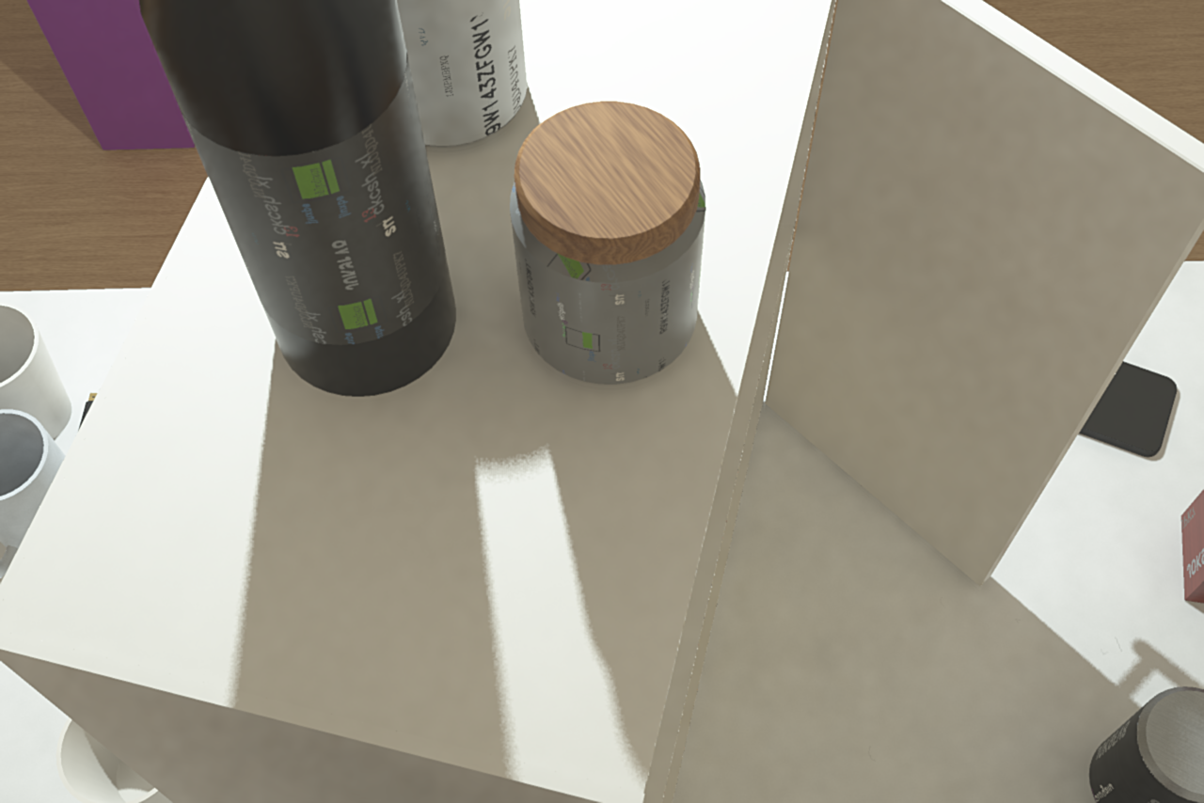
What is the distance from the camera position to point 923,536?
102.7 cm

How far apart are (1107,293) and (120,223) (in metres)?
1.979

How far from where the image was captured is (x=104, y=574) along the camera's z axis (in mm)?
512

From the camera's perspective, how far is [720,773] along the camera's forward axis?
3.098 feet

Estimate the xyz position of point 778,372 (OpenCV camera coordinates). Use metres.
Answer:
(0.137, -0.022, 1.038)

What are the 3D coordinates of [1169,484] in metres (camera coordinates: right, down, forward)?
(0.445, 0.065, 1.052)

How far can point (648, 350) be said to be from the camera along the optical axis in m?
0.527

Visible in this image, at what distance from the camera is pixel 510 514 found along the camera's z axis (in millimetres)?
522

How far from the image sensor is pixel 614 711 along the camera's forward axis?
48.2 cm

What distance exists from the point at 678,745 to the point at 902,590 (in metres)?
0.209

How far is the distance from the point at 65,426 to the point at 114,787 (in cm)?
30.8

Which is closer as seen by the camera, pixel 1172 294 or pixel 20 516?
pixel 20 516

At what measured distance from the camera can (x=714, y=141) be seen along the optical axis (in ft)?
2.016

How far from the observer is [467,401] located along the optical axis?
0.548m

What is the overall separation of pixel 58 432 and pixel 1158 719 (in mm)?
845

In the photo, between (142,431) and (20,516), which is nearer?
(142,431)

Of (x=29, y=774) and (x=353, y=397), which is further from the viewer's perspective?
(x=29, y=774)
